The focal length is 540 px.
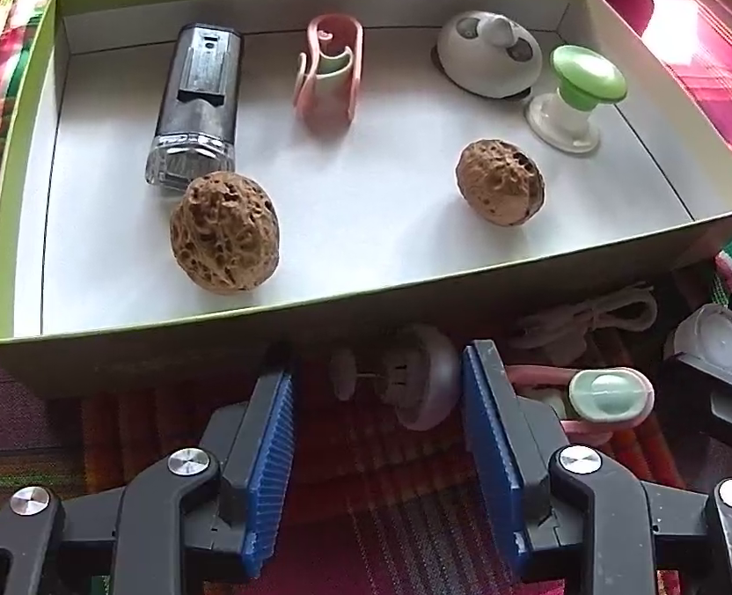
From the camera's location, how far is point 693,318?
0.15m

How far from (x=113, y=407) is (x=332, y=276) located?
0.07 metres

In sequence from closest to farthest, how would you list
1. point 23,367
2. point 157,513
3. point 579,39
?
point 157,513
point 23,367
point 579,39

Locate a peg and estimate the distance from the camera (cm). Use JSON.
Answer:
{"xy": [412, 378], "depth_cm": 12.8}

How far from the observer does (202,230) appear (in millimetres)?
127

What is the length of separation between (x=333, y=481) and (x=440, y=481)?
0.089ft

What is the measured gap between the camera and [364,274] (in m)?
0.16

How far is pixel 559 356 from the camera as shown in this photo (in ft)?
0.49

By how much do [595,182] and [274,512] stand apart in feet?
0.56

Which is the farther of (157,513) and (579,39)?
(579,39)

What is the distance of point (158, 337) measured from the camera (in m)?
0.11

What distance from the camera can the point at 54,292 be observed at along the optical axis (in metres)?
0.14

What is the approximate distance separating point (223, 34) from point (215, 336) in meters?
0.12

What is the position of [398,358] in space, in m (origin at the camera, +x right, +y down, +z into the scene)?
(0.008, 0.015, 0.132)

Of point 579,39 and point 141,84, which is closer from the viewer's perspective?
point 141,84

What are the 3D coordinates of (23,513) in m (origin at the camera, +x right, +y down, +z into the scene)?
(-0.053, 0.036, 0.068)

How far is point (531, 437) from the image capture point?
88 mm

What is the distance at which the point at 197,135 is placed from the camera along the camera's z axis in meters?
0.15
